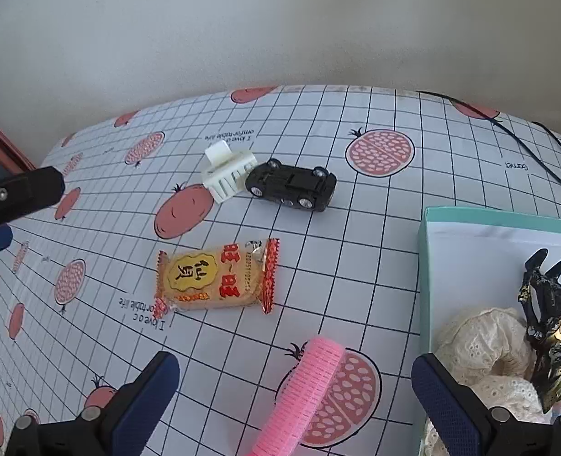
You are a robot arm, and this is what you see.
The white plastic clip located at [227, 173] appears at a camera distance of 9 inches.
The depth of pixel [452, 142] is 9 inches.
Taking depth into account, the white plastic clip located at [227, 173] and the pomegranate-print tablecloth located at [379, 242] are 5 inches apart.
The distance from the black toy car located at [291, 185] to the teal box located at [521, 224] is 7 inches.
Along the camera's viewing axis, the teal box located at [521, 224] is 6 inches out.
